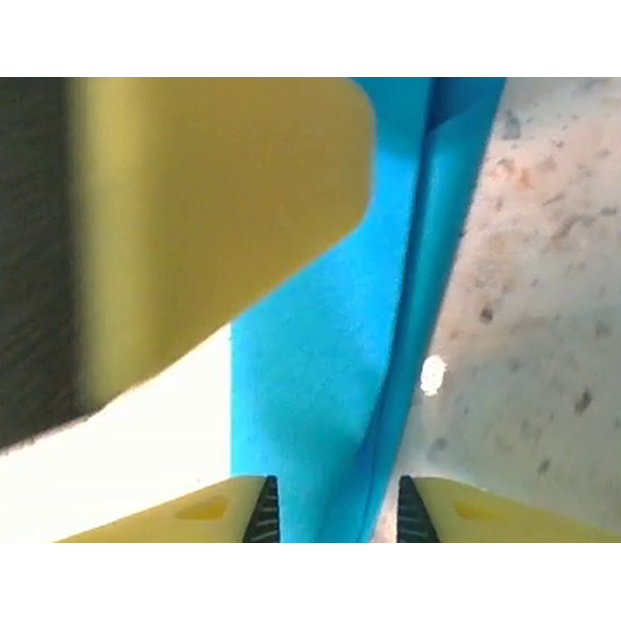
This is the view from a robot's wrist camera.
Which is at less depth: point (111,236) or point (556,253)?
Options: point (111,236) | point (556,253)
point (111,236)
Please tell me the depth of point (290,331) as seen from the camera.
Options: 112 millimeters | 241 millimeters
112 millimeters
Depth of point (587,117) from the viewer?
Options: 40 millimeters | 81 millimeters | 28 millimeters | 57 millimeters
81 millimeters
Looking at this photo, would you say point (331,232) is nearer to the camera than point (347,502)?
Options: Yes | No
Yes
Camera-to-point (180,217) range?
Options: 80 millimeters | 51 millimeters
51 millimeters
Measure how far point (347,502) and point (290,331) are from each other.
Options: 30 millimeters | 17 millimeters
30 millimeters
